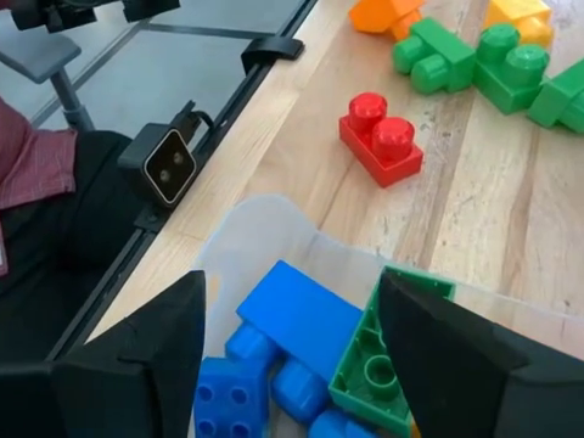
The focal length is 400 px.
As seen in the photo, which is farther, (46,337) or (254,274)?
(46,337)

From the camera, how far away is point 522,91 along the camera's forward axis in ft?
0.957

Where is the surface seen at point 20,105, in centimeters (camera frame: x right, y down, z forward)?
(-137.7, -57.7, 186.4)

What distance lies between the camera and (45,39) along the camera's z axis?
2.074 ft

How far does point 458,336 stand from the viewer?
7.3 cm

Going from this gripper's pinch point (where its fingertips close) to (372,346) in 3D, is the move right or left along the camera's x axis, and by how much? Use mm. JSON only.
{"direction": "right", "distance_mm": 33}

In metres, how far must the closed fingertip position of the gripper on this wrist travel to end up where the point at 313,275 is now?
0.143

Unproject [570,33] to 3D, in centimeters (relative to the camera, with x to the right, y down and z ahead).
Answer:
(23.4, -15.7, 35.1)

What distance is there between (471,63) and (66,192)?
1.822 ft

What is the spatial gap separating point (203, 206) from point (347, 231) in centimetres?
10.9

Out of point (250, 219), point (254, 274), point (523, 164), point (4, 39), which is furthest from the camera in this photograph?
point (4, 39)

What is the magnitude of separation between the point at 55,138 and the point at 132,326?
2.236 feet

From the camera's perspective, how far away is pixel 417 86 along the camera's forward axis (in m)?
0.328

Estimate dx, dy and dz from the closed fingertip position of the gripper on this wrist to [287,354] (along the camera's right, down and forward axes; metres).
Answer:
(-0.003, 0.047, 0.081)

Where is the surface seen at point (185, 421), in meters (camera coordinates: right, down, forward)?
(-0.023, 0.044, 0.083)

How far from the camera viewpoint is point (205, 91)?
5.674 feet

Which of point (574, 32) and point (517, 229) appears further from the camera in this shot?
point (574, 32)

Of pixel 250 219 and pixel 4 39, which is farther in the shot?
pixel 4 39

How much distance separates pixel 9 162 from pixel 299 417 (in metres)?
0.594

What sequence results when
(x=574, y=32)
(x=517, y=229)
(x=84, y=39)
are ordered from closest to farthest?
(x=517, y=229), (x=574, y=32), (x=84, y=39)

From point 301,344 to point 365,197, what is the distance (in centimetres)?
12.7

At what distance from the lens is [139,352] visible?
6.1 centimetres

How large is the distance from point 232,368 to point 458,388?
0.125 m

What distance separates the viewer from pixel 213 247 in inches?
7.17

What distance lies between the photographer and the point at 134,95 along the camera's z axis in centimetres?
180.1

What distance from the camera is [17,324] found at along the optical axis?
485mm

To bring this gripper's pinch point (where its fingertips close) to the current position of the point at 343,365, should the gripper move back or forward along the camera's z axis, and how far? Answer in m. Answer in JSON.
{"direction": "forward", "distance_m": 0.051}
